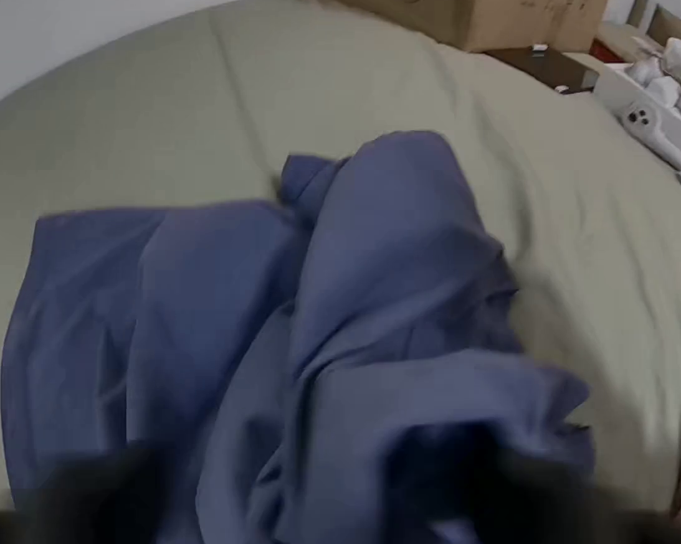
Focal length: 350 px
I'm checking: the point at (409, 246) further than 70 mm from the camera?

Yes.

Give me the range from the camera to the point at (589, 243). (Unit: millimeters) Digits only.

262

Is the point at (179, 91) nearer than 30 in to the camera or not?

Yes.

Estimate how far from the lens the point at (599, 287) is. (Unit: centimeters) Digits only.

23.6

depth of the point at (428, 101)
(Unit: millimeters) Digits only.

374

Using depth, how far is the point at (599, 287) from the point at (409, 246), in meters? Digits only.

0.186

